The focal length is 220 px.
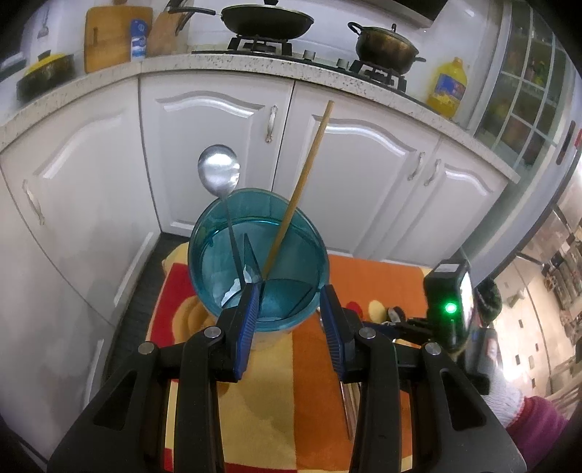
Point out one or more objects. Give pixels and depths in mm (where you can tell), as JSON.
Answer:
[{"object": "chopstick", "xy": [305, 172]}, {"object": "teal holder", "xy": [255, 254], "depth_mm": 237}, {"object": "spoon", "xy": [218, 171], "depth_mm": 184}]

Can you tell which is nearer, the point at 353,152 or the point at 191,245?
the point at 191,245

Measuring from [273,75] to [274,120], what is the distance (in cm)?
12.5

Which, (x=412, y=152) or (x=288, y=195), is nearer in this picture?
(x=412, y=152)

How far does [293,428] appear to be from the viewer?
7.10 inches

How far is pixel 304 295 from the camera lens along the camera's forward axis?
0.189m

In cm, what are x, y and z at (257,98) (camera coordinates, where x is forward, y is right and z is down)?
(48.6, -7.8, -35.3)

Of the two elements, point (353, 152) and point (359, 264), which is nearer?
point (359, 264)

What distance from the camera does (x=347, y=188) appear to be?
67.2 centimetres

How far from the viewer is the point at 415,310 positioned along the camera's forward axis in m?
0.318

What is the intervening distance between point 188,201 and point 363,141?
618 mm

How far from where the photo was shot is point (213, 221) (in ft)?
0.630

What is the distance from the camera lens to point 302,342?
258 mm

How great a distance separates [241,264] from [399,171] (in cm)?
59.4

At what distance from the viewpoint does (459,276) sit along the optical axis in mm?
133

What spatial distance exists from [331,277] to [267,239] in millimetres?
147

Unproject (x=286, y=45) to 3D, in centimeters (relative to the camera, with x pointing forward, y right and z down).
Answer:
(57.6, -0.4, -68.2)

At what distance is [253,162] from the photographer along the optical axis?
2.061 ft
